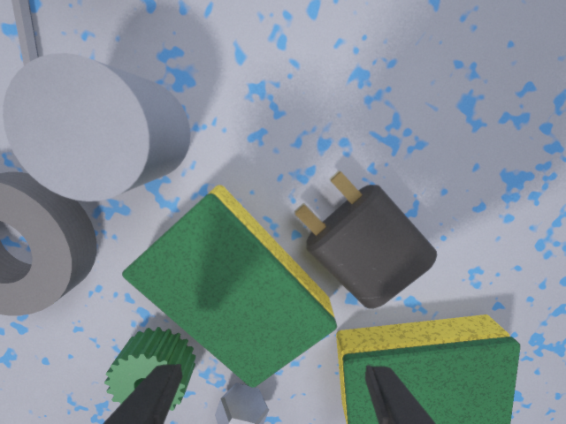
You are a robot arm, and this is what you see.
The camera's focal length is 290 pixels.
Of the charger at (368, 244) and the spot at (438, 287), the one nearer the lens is the charger at (368, 244).
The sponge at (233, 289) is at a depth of 5.1 inches.
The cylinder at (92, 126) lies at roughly 3.6 inches from the camera.
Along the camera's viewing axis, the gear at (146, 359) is 5.7 inches out.
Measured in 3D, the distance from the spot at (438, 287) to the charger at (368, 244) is 2.4 inches.
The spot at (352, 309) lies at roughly 6.4 inches from the camera.
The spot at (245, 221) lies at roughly 5.1 inches from the camera.
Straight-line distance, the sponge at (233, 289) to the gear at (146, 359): 2.5 inches.
